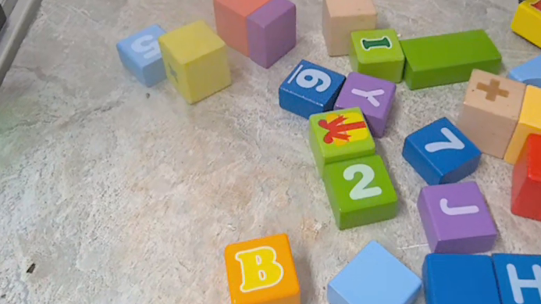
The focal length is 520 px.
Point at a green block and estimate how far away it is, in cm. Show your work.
Pixel: (443, 59)
Edges: (407, 64), (499, 52)
Size in the image = sqrt((499 - 407)^2 + (64 - 52)^2) = 93 px
Real size ≈ 6.1 cm
Distance from the camera = focal length * real size / size in the image = 520 * 6.1 / 93 = 34.1 cm
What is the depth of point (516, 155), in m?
0.290
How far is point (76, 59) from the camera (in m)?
0.349
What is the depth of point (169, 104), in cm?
32.5
